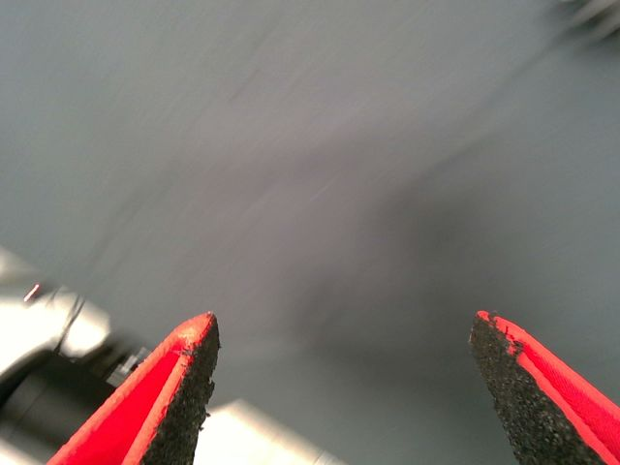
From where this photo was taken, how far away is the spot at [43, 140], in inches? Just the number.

7

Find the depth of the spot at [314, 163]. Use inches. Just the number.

6

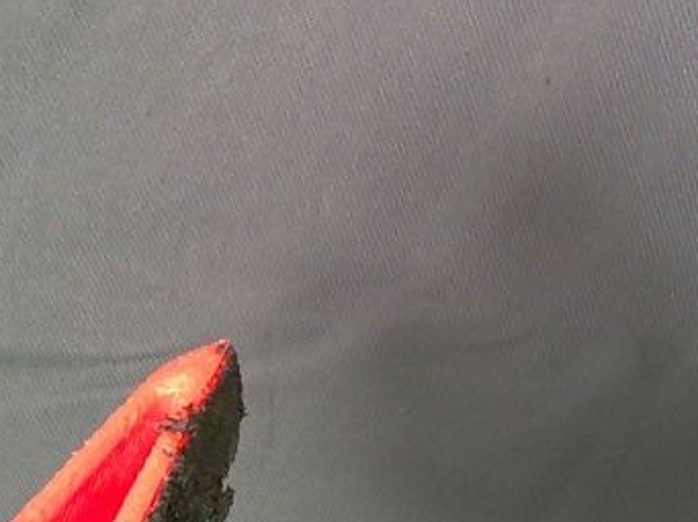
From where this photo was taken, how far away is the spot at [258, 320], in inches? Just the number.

7

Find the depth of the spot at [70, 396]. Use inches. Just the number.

8

